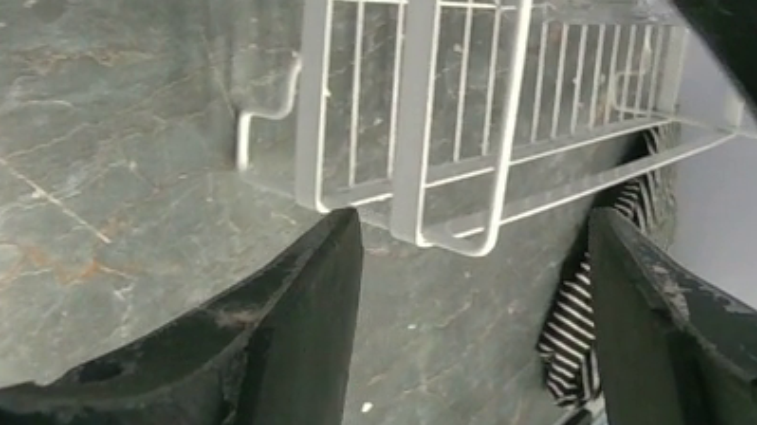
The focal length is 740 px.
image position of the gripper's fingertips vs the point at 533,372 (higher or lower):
Higher.
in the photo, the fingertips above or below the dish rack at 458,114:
Below.
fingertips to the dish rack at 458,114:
12.6 inches.
